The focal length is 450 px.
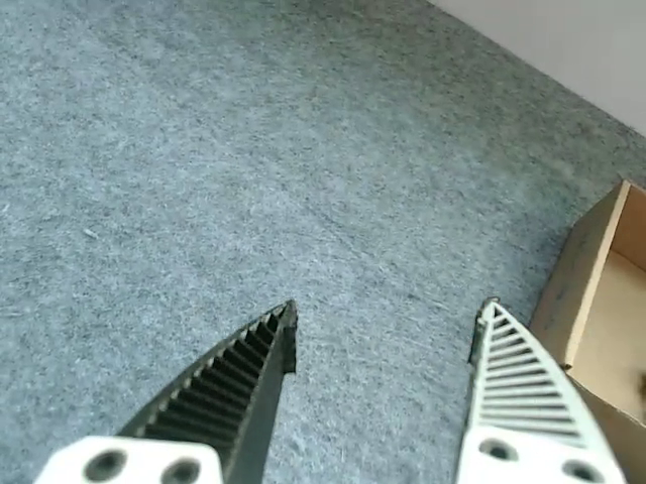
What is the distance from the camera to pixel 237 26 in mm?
376

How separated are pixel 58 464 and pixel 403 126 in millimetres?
321

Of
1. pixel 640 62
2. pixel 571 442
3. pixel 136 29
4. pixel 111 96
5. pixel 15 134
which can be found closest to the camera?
pixel 571 442

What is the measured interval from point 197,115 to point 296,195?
9.1 centimetres

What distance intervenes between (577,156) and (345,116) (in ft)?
0.639

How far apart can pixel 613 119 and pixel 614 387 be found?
266mm

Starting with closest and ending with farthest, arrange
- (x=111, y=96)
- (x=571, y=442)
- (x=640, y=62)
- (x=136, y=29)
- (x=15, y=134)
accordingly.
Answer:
(x=571, y=442)
(x=15, y=134)
(x=111, y=96)
(x=136, y=29)
(x=640, y=62)

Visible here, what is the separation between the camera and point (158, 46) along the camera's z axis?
1.120 ft

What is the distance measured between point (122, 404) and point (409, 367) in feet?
0.461

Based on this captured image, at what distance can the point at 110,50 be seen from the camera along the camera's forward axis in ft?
1.077

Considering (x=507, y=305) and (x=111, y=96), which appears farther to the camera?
(x=111, y=96)

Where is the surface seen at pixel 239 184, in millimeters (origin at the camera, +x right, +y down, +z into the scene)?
(-52, -36, 286)

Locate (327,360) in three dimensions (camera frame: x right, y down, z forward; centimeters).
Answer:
(0.2, 6.2, 23.5)

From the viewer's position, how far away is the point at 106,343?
8.56 inches

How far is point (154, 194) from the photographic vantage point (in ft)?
0.884

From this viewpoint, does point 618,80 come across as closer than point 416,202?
No

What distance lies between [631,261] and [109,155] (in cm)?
35.1

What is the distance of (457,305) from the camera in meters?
0.270

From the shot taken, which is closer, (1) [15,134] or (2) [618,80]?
(1) [15,134]

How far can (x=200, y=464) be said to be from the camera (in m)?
0.073

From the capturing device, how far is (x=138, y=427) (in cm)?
8.2

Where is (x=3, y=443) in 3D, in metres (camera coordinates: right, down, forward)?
(-0.132, 0.084, 0.187)

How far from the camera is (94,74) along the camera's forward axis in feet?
1.024
